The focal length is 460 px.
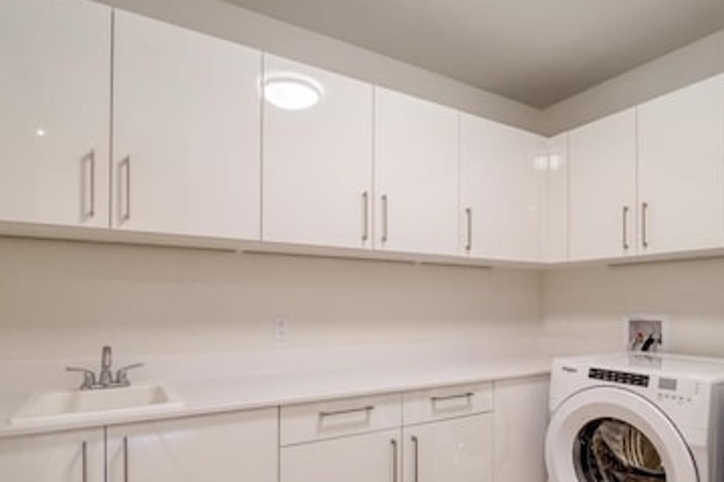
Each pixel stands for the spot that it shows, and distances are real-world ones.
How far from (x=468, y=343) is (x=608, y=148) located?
124 centimetres

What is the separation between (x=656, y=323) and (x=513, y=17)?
1.63 m

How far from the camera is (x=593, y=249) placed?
2.17 m

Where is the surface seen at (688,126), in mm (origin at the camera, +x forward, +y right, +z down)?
(1862, 1372, -460)

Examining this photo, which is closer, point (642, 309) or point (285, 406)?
point (285, 406)

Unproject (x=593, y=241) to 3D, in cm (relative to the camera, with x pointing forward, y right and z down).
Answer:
(218, 117, 2)

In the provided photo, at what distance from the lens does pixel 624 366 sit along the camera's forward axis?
66.1 inches

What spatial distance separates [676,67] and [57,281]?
292 centimetres

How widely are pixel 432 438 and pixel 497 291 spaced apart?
4.07 feet

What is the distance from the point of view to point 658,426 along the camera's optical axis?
1424 mm

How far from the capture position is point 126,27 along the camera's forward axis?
5.44ft

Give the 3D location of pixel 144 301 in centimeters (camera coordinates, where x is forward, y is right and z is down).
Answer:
(187, -84, 26)

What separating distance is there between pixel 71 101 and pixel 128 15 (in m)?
0.34

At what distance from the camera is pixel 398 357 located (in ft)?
7.63

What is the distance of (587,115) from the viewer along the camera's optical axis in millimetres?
2739

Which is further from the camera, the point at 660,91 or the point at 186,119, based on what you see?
the point at 660,91

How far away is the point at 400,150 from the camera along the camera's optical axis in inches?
82.4

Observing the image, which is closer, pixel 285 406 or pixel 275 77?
pixel 285 406

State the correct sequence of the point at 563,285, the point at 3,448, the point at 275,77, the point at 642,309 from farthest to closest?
1. the point at 563,285
2. the point at 642,309
3. the point at 275,77
4. the point at 3,448

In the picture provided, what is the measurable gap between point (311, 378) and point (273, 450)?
498 millimetres

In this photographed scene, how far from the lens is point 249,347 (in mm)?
2023

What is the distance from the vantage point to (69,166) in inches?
60.5

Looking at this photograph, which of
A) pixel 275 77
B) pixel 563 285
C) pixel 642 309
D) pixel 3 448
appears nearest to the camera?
pixel 3 448
